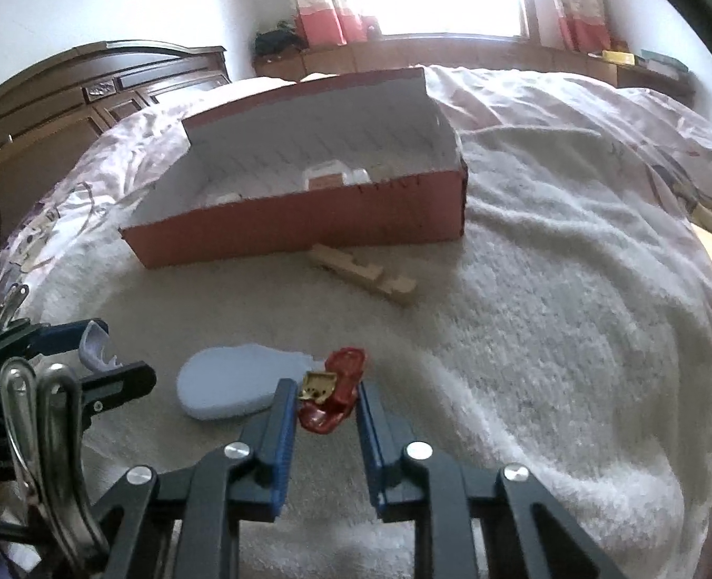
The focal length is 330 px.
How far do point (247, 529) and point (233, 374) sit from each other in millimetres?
77

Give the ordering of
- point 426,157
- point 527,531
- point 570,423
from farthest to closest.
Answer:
point 426,157, point 570,423, point 527,531

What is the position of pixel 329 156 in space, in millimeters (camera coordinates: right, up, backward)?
(-26, 148, -335)

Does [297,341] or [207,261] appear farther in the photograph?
[207,261]

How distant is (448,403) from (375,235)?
11.8 centimetres

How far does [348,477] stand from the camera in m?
0.12

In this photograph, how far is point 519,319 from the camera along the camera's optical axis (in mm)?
159

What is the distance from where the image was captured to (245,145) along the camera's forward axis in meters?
0.33

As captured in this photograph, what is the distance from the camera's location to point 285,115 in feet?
0.99

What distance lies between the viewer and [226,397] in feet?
0.46

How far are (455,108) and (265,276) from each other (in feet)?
1.16

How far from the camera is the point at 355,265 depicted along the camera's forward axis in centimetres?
19.2

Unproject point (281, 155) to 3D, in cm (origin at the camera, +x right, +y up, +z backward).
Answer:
(-8.2, 15.5, -33.9)

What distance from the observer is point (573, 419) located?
11.6cm

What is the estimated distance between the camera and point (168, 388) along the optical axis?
0.16m

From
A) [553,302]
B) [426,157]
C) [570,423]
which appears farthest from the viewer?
[426,157]

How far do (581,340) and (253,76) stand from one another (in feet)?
8.74

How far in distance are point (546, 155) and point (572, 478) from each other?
306 mm

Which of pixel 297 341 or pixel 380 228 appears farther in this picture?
pixel 380 228

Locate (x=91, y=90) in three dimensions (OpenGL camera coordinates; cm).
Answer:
(-102.6, 83.9, -78.0)

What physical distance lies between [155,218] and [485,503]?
33.6cm

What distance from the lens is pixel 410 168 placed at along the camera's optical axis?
28.5 cm
